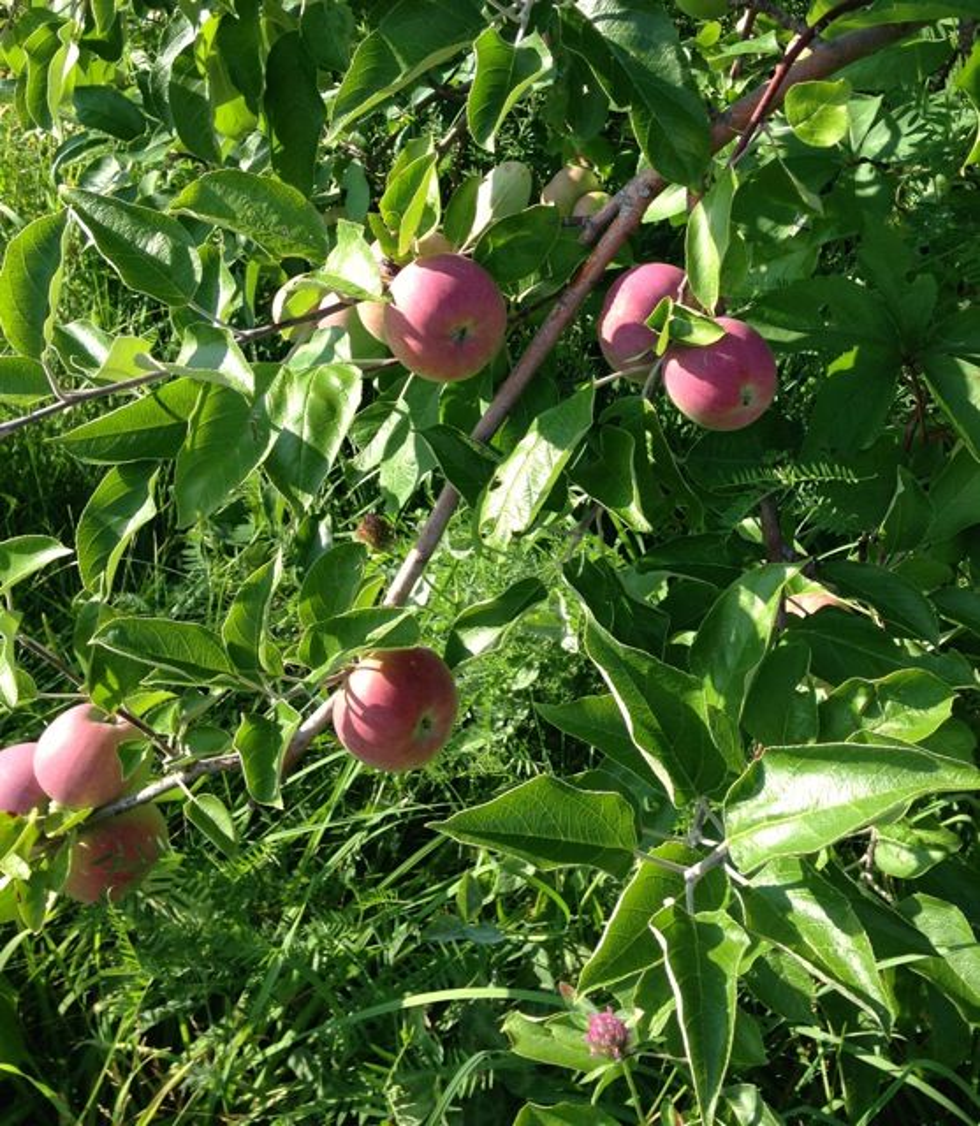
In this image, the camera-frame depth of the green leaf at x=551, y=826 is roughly 97.5 centimetres.
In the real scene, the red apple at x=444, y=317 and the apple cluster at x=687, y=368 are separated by 13.2 centimetres, point to point.
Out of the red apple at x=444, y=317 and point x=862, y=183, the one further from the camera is point x=862, y=183.
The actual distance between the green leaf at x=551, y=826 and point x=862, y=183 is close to 54.2 centimetres.
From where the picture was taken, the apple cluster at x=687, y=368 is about 110.3 centimetres away.
